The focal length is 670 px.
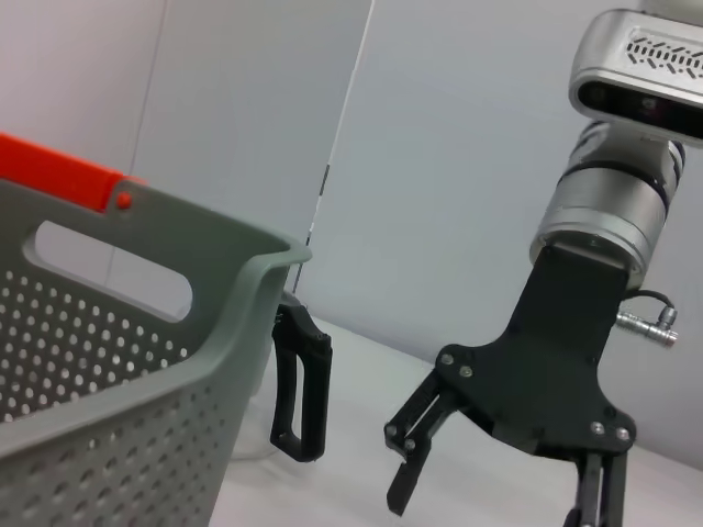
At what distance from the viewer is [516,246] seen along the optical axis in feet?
2.635

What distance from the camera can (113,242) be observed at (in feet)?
1.154

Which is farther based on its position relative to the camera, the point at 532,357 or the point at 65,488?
the point at 532,357

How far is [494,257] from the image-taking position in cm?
81.3

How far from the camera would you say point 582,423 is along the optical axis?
303 millimetres

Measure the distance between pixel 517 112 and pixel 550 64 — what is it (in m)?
0.063

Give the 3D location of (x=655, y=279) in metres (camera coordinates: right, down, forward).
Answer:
(0.349, 0.013, 0.760)

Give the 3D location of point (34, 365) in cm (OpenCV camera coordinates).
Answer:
(-17.0, 5.4, 37.1)

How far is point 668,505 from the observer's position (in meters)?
0.621

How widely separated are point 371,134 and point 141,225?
53.9 centimetres

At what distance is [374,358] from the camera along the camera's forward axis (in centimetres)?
79.2

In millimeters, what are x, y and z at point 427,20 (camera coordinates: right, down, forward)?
(100, -296, 806)

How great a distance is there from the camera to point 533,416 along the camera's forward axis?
30.8cm

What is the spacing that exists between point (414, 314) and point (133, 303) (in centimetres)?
53.8

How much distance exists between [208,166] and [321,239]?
0.751 ft

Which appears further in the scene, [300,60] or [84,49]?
[300,60]

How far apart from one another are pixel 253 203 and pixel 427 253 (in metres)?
0.226

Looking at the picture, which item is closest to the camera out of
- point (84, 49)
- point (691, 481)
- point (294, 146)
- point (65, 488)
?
point (65, 488)

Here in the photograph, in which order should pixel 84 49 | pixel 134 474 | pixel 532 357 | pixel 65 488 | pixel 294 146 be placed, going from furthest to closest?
pixel 294 146, pixel 84 49, pixel 532 357, pixel 134 474, pixel 65 488

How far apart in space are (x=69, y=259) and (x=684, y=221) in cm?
62.9

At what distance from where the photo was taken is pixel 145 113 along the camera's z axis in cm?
61.0

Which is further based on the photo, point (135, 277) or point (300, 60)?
point (300, 60)

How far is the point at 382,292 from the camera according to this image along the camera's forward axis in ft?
2.831
